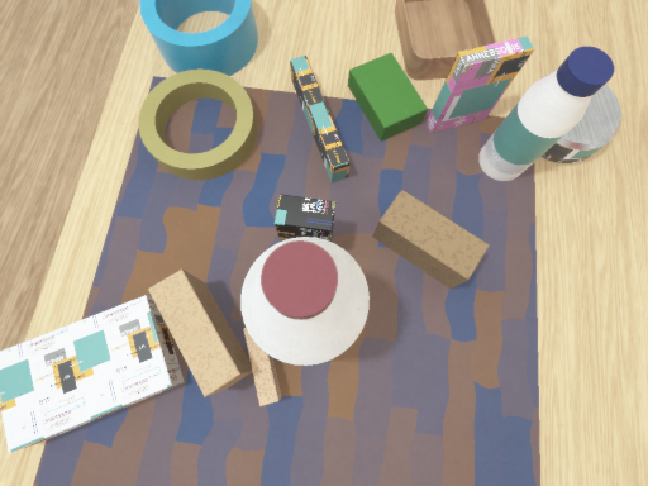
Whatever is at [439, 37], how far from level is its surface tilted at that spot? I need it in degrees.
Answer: 0°
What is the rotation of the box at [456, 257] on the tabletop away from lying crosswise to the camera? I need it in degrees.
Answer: 35°
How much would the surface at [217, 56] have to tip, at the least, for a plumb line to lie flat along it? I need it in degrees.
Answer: 0°
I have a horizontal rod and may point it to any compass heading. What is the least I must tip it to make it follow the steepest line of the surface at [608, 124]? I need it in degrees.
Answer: 0°
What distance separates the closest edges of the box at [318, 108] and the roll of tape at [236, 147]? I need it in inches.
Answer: 2 inches
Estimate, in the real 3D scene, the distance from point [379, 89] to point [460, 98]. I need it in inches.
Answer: 3 inches
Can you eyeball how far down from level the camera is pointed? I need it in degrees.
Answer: 74°
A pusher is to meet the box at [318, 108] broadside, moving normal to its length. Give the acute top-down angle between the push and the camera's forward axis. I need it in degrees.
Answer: 71°
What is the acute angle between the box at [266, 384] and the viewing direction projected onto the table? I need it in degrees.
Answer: 17°
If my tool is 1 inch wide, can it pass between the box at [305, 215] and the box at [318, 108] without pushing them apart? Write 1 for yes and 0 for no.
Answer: 1
